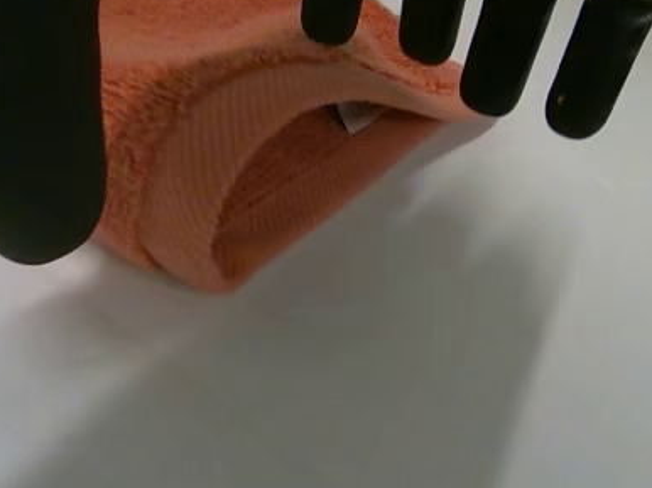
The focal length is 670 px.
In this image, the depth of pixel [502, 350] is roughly 167 mm.
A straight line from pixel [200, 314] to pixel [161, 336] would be 11 mm long.
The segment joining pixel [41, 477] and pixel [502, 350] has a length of 108 mm.
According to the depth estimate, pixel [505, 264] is 194 mm from the camera.
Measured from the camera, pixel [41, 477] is 108 mm away.
